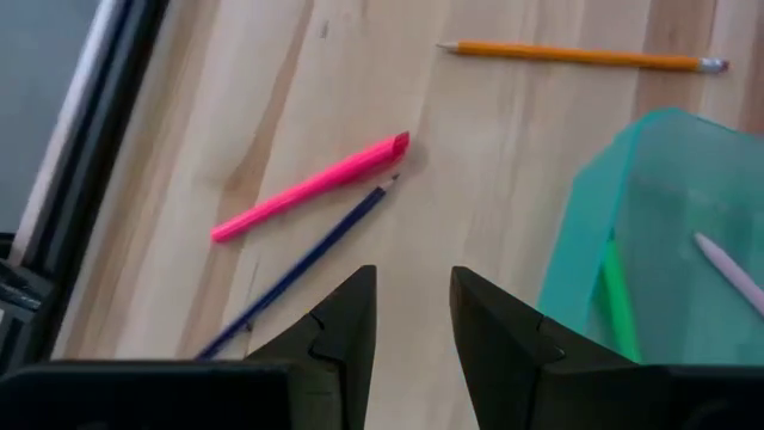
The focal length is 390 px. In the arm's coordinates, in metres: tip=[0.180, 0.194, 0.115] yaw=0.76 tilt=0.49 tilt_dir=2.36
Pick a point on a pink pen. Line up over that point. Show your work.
Pink pen: pixel (386, 153)
Where the gripper would land: (406, 279)
Error right in the picture: about -0.011 m
Error up in the picture: about 0.077 m
Picture right, in the arm's axes = (cos(yaw), sin(yaw)) = (cos(0.76), sin(0.76)) = (0.725, 0.689)
Picture up, in the arm's axes = (-sin(yaw), cos(yaw)) = (-0.689, 0.725)
Move = error right * picture right + error up * picture up = -0.011 * (0.725, 0.689) + 0.077 * (-0.689, 0.725) = (-0.061, 0.048) m
Goal = tip + move = (0.180, 0.194) + (-0.061, 0.048) = (0.119, 0.242) m
Distance to move = sqrt((-0.061)^2 + 0.048^2) = 0.078 m
Lined up to begin with (within 0.02 m)? 0.078 >= 0.02, so no
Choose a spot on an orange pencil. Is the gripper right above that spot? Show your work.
Orange pencil: pixel (683, 63)
Where the gripper would land: (406, 279)
Error right in the picture: about 0.186 m
Error up in the picture: about 0.139 m
Picture right, in the arm's axes = (cos(yaw), sin(yaw)) = (cos(0.76), sin(0.76)) = (0.725, 0.689)
Picture up, in the arm's axes = (-sin(yaw), cos(yaw)) = (-0.689, 0.725)
Move = error right * picture right + error up * picture up = 0.186 * (0.725, 0.689) + 0.139 * (-0.689, 0.725) = (0.039, 0.229) m
Goal = tip + move = (0.180, 0.194) + (0.039, 0.229) = (0.219, 0.423) m
Distance to move = sqrt(0.039^2 + 0.229^2) = 0.232 m
Lined up (within 0.02 m)? 0.232 >= 0.02, so no
